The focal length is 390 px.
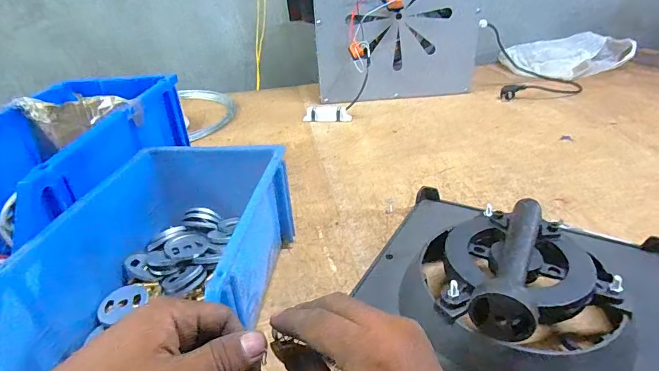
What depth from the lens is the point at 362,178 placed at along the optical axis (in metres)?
0.689

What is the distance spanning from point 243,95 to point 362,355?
104.5 centimetres

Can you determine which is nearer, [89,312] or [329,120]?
[89,312]

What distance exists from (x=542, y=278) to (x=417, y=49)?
29.79 inches

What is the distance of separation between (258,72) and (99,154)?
0.801 meters

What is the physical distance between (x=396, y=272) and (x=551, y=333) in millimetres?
162

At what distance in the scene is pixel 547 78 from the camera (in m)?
1.105

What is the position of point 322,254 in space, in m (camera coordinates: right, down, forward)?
(-0.009, 0.090, 0.515)

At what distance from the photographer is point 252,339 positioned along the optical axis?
0.233 metres

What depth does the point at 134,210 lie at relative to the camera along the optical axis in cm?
48.9

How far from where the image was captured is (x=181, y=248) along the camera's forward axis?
487 millimetres

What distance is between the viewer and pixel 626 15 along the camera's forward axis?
132.8cm

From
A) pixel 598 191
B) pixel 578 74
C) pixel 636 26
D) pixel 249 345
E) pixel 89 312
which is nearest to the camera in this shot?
pixel 249 345

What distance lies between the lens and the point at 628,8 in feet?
4.314

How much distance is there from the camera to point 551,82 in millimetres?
1067

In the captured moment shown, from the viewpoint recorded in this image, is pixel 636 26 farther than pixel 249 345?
Yes

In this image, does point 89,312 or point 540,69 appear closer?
point 89,312

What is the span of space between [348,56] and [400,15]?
0.155m

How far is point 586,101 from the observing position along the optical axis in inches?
38.02

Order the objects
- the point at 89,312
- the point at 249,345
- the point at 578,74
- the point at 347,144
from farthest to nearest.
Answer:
the point at 578,74 > the point at 347,144 > the point at 89,312 > the point at 249,345

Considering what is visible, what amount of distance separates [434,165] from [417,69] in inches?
16.14

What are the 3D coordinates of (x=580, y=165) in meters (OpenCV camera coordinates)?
(0.437, -0.036, 0.686)

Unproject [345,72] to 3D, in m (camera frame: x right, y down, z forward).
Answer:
(0.042, -0.289, 1.007)
